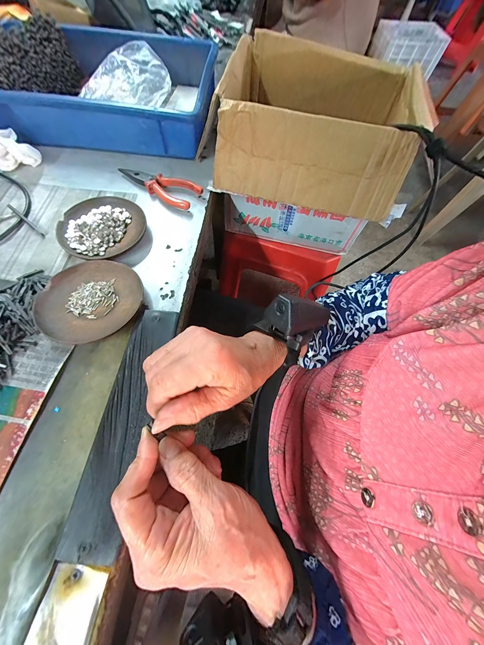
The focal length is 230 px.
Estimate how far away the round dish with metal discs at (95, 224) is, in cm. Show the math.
Edge pixels: (55, 228), (146, 228)
Real span parallel to the image plane ≈ 12.9 cm
Span in the image = 146 - 55 = 91 px
Depth = focal length · real span / span in the image = 230 · 12.9 / 91 = 32.6 cm
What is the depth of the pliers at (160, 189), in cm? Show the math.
Edge pixels: (118, 169), (201, 196)
Real span parallel to the image plane ≈ 14.1 cm
Span in the image = √((201 - 118)² + (196 - 169)²) = 87 px
Depth = focal length · real span / span in the image = 230 · 14.1 / 87 = 37.3 cm
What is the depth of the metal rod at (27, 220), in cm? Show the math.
Edge pixels: (7, 205), (45, 236)
Real span parallel to the image plane ≈ 7.1 cm
Span in the image = √((45 - 7)² + (236 - 205)²) = 49 px
Depth = focal length · real span / span in the image = 230 · 7.1 / 49 = 33.3 cm
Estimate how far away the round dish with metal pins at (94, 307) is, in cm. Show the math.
Edge pixels: (33, 302), (142, 302)
Real span parallel to the image plane ≈ 13.0 cm
Span in the image = 142 - 33 = 109 px
Depth = focal length · real span / span in the image = 230 · 13.0 / 109 = 27.4 cm
